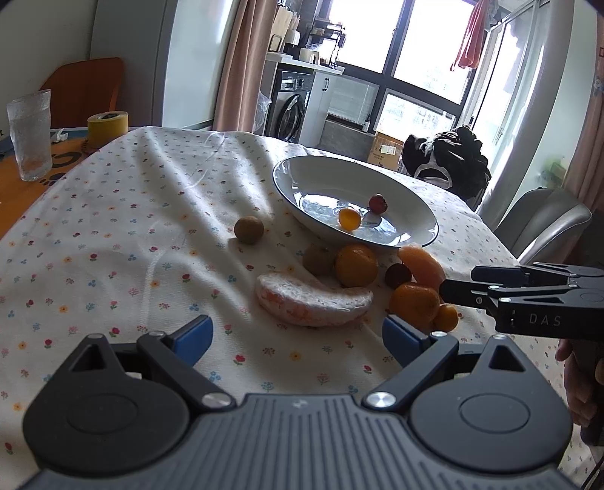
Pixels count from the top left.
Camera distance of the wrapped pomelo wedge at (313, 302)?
19.4 cm
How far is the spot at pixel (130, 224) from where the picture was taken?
23.9 cm
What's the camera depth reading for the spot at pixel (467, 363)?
7.9 cm
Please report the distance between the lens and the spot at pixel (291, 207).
26.4 cm
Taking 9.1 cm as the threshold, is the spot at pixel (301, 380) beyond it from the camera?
yep
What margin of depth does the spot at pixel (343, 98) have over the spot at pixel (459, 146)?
150.9 cm
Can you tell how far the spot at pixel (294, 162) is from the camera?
35.5 cm
